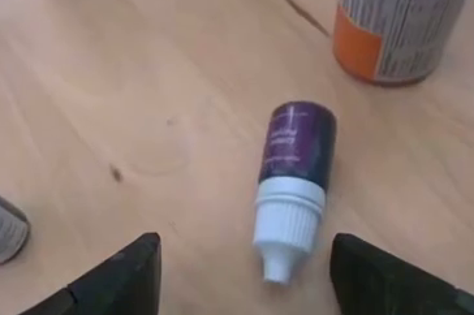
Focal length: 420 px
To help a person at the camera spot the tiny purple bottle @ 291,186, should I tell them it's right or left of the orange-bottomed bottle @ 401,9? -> left
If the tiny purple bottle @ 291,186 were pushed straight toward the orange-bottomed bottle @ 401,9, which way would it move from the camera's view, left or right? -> right
